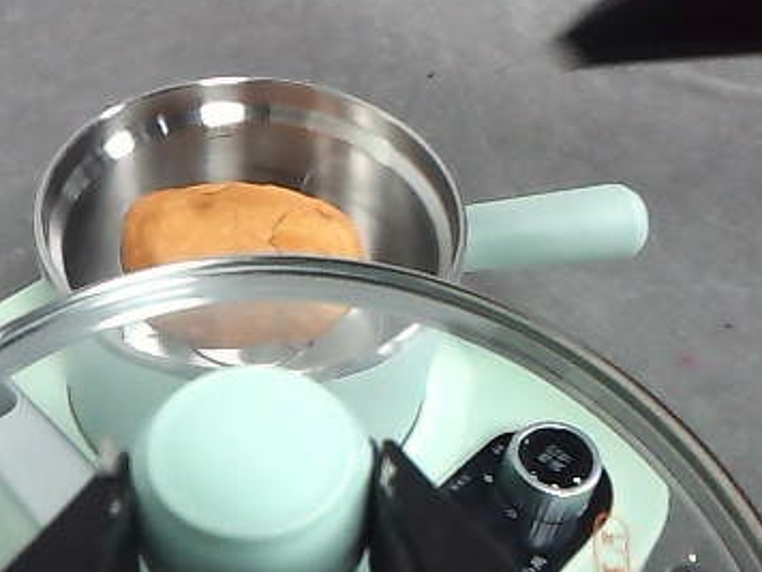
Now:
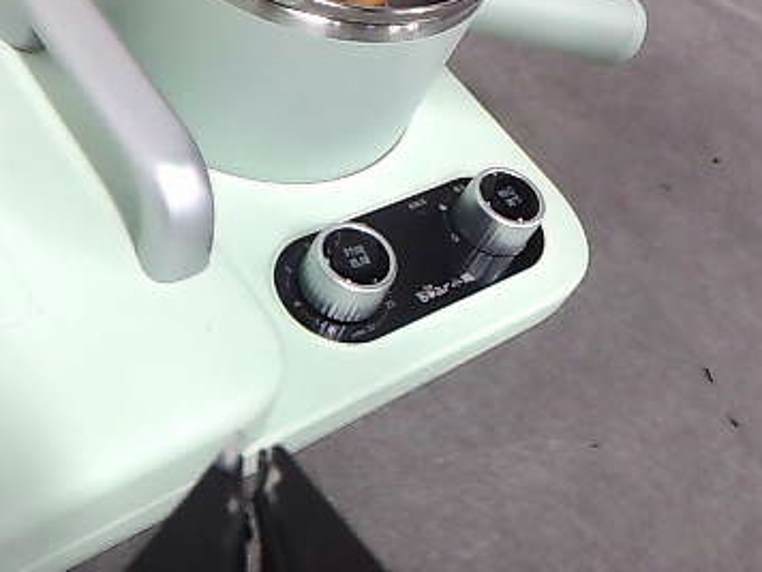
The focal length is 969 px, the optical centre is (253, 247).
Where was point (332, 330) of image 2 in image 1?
out of view
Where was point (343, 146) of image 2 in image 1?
hidden
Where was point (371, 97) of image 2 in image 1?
[374, 409]
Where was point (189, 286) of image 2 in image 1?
out of view
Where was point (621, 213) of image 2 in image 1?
[690, 374]
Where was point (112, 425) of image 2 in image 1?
out of view
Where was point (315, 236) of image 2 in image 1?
hidden
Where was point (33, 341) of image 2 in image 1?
out of view
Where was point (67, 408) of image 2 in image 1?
out of view
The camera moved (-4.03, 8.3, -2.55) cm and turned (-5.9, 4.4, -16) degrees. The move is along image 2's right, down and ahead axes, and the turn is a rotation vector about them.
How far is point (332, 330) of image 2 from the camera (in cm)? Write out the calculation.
Match in image 1: out of view, so can't triangulate
Estimated depth ≈ 35.1 cm
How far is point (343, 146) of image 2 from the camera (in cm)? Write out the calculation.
Match in image 1: hidden, so can't triangulate
Estimated depth ≈ 38.5 cm
